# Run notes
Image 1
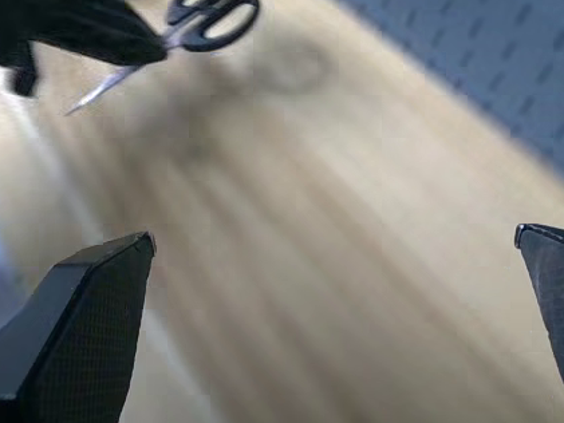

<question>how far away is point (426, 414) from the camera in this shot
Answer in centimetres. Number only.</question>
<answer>24.9</answer>
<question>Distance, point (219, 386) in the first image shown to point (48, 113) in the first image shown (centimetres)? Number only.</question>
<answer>22.3</answer>
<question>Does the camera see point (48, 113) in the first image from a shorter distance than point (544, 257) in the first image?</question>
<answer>no</answer>
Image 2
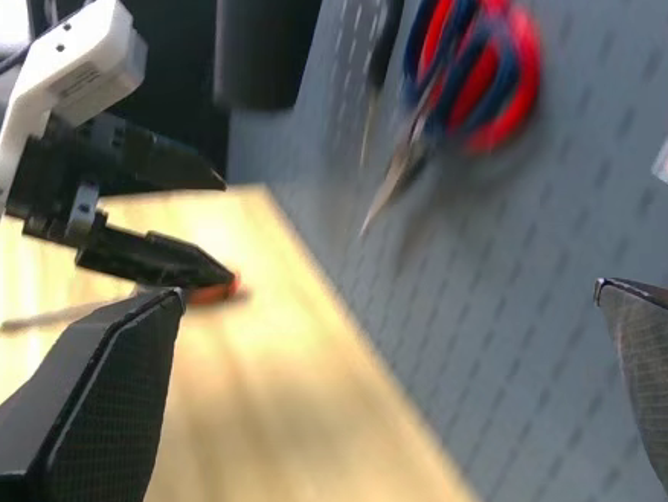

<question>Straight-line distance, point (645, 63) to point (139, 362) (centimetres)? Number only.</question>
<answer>22.3</answer>
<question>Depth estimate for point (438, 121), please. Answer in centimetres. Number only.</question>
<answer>31.6</answer>
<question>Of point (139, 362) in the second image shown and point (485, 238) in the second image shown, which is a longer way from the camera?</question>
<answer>point (485, 238) in the second image shown</answer>
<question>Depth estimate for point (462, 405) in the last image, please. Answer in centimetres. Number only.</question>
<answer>36.5</answer>
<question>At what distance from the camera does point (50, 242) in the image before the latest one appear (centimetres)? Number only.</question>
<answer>30.5</answer>
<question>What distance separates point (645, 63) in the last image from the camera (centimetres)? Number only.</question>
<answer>22.7</answer>
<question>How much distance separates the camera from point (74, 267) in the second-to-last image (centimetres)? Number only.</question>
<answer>8.1</answer>
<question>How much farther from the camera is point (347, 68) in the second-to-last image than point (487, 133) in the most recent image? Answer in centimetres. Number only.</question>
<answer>6.2</answer>
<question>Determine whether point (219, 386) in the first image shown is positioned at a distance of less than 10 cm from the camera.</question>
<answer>no</answer>
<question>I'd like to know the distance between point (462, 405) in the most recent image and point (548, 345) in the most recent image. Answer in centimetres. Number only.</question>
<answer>9.0</answer>
